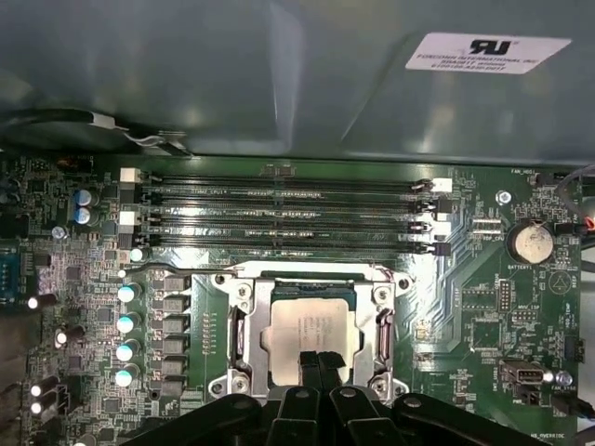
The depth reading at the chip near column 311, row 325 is 18.1 centimetres.
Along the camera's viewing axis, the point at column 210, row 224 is 18.7 centimetres out.
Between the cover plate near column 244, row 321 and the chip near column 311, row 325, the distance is 3.3 centimetres.
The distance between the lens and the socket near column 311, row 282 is 18.6 centimetres.
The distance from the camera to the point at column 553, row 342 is 19.3 centimetres.
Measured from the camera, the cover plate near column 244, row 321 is 18.1 centimetres away.
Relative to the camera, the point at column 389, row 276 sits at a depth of 18.5 centimetres.
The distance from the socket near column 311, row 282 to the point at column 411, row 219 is 6.0 centimetres.
